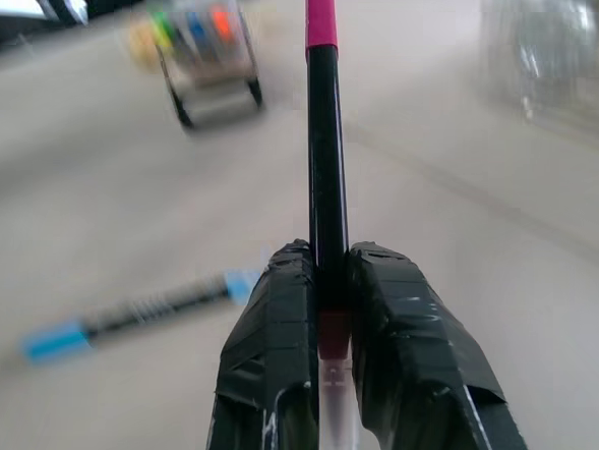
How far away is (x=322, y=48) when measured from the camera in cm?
11.4

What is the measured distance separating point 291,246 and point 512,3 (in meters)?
0.27

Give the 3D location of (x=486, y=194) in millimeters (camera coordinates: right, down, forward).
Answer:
(112, -18, 242)

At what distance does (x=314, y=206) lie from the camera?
9.8cm

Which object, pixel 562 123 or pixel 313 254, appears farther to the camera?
pixel 562 123

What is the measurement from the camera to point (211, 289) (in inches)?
8.59

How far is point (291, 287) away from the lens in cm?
7.3

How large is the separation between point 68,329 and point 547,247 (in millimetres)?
258

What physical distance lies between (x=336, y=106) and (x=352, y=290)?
0.05 meters

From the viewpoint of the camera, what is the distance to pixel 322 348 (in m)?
0.09

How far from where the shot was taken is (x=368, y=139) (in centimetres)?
29.4

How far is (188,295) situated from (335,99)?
148mm

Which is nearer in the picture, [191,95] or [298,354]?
[298,354]

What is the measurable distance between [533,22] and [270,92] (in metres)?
0.21

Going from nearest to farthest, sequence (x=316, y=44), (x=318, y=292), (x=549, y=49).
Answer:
(x=318, y=292) → (x=316, y=44) → (x=549, y=49)

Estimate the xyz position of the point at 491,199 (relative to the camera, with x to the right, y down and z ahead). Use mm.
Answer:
(114, -15, 239)

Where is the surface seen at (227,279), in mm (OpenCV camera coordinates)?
(-40, 30, 223)

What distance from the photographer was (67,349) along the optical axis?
20.6 cm

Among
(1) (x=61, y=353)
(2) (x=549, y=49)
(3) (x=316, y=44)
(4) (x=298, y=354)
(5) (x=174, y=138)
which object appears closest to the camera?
(4) (x=298, y=354)

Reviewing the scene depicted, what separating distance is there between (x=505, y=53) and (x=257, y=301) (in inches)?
12.02

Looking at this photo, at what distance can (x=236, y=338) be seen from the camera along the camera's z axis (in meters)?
0.07

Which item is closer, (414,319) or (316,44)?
(414,319)

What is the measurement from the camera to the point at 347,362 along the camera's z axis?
92 mm
